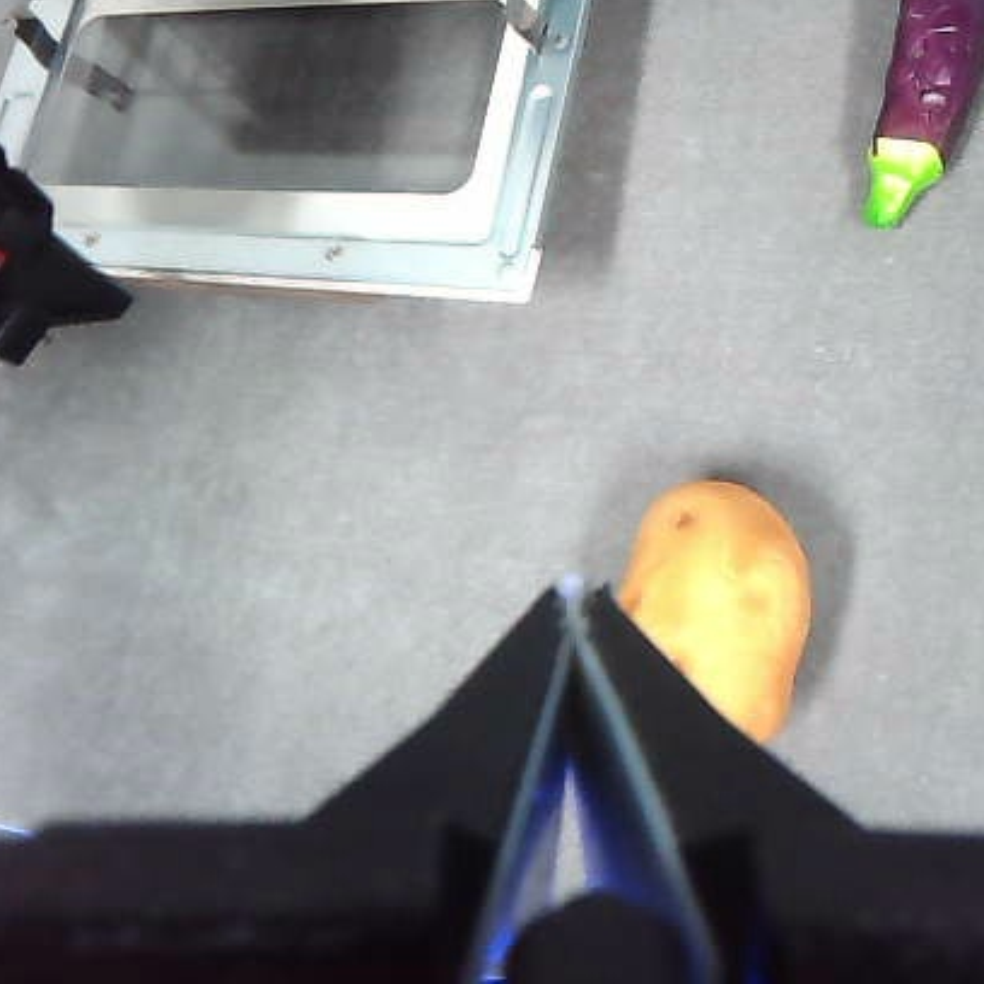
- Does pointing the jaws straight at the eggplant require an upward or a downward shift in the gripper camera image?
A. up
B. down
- A. up
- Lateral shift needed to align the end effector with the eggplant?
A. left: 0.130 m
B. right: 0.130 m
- B. right: 0.130 m
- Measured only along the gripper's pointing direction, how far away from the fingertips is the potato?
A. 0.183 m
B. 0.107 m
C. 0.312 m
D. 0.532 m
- A. 0.183 m
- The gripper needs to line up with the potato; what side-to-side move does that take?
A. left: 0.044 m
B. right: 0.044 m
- B. right: 0.044 m
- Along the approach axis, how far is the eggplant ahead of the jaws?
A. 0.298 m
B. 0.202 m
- A. 0.298 m
